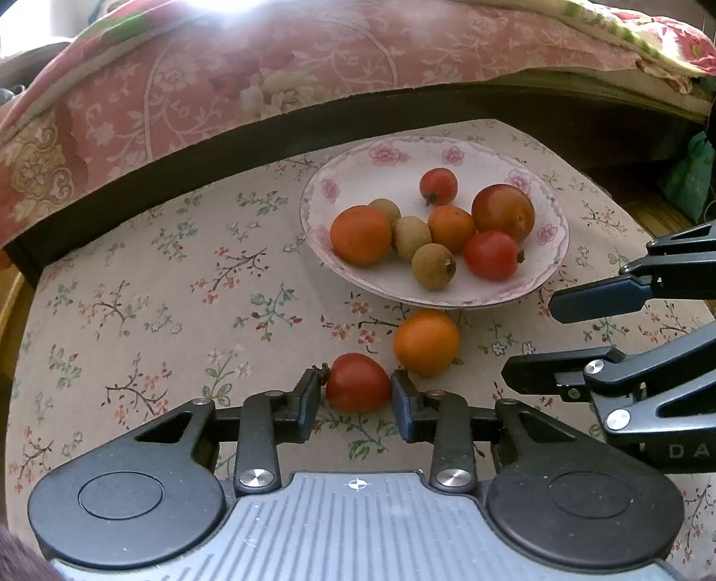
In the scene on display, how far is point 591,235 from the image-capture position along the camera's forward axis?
226 mm

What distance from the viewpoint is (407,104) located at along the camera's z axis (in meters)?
0.307

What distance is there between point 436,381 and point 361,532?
133mm

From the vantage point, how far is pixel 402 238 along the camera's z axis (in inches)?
7.68

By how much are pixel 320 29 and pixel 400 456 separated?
34.6 cm

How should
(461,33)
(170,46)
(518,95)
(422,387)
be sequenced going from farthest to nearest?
(518,95), (461,33), (170,46), (422,387)

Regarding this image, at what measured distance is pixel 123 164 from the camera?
0.782ft

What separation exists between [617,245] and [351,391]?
251 millimetres

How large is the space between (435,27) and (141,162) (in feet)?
1.069

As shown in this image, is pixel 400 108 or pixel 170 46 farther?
pixel 400 108

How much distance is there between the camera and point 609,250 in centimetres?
21.6

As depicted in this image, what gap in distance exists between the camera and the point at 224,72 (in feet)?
0.755

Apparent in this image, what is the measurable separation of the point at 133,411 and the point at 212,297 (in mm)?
93

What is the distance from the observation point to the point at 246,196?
0.282m

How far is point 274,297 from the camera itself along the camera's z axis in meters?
0.210

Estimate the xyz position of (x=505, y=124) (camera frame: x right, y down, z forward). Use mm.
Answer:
(182, -219, 341)

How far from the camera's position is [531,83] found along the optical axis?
1.077 ft

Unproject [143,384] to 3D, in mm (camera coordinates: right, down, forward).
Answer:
(-132, 51, 173)

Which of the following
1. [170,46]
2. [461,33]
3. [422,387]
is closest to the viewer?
[422,387]

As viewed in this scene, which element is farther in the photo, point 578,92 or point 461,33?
point 578,92

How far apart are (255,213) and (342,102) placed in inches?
5.58

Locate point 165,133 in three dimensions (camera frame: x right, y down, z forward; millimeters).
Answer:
(-176, -156, 242)

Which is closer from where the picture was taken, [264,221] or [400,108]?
[264,221]
